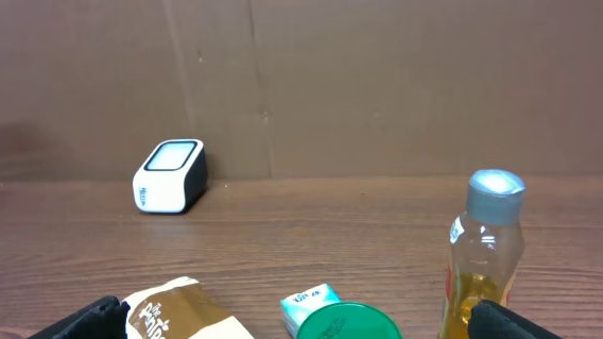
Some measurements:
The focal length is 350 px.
<question>To bring the scanner to the middle of the view, should the image content be dragged right or left?</question>
<answer>Right</answer>
<question>If someone blew on the scanner from the side facing the middle of the photo, which way would it drift in the image, right or left?</question>
<answer>Left</answer>
